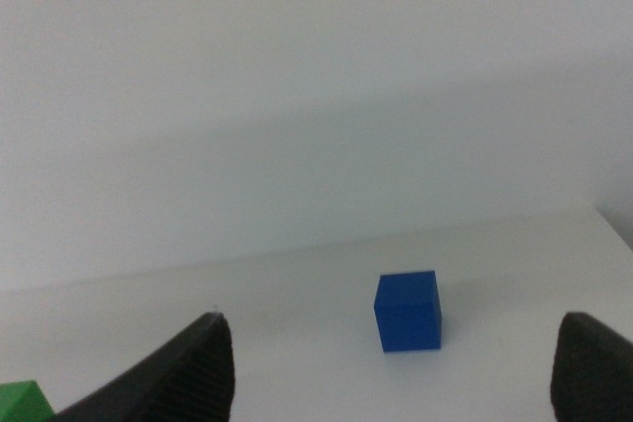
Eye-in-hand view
### If this photo were printed on thin paper and held up to a light, would the green cube at (20, 405) look to the right or left of the blue cube at (406, 305) when seen from the front?
left

### If one person said the green cube at (20, 405) is left of the blue cube at (406, 305) and another said the blue cube at (406, 305) is left of the green cube at (20, 405), which claim would be right, the first claim or the second claim?
the first claim

